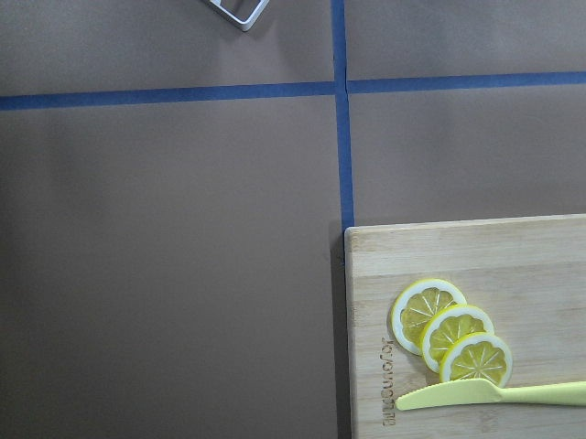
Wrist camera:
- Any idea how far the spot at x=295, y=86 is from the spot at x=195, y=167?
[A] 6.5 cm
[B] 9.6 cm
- [B]
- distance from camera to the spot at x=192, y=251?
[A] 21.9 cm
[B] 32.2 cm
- [B]
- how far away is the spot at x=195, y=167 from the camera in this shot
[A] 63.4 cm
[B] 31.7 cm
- [B]
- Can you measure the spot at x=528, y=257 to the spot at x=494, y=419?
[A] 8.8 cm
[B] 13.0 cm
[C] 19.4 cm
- [B]
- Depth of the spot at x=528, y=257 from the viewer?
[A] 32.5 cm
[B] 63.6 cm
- [A]
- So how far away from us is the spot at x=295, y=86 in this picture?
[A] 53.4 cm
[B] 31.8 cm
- [B]
